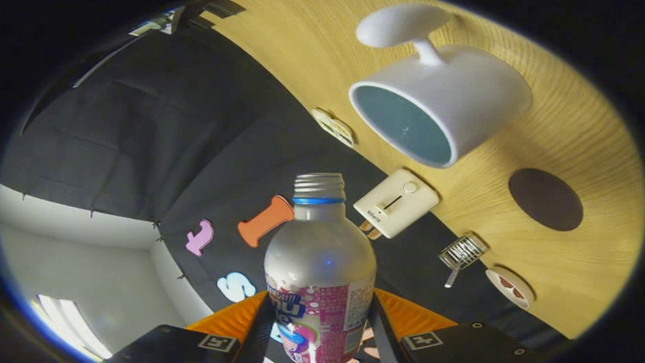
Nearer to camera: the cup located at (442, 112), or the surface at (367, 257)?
cup located at (442, 112)
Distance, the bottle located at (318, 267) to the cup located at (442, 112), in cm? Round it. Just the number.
9
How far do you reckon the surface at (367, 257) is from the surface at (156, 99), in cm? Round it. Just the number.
74
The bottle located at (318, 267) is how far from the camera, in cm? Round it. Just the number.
9
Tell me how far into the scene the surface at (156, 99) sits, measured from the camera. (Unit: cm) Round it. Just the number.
50
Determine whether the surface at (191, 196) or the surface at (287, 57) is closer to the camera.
surface at (287, 57)
